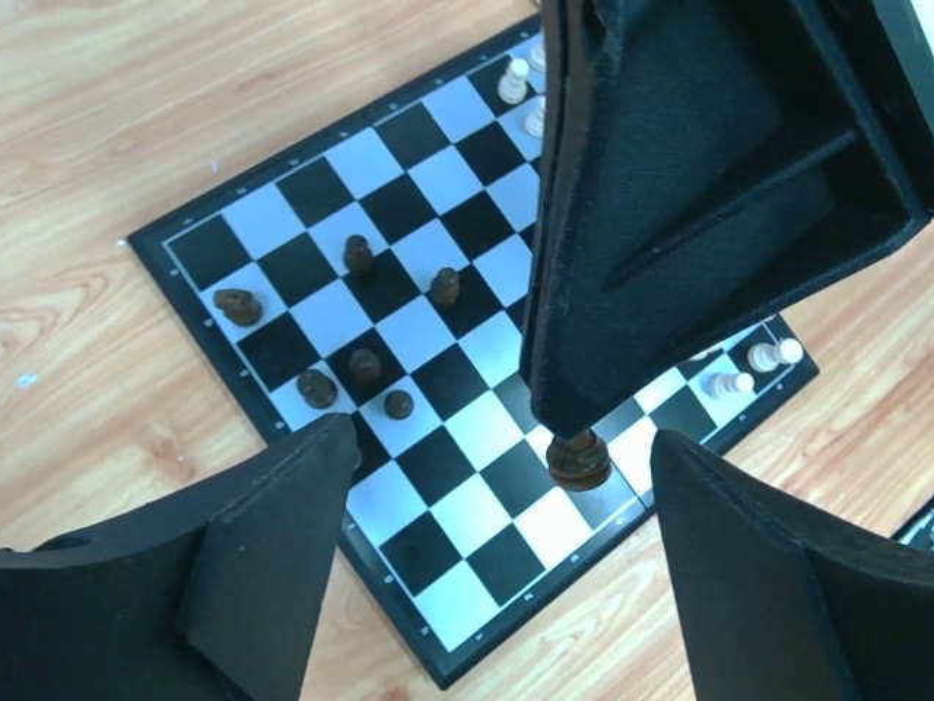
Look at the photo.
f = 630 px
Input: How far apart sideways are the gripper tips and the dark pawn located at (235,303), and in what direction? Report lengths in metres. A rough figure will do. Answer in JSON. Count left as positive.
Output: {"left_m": 0.13}
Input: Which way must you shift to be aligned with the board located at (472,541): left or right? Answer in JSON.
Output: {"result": "left"}
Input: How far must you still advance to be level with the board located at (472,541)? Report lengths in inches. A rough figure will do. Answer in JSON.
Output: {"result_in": 2}
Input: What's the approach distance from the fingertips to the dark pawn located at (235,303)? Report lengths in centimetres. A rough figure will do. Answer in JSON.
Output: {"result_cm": 12}
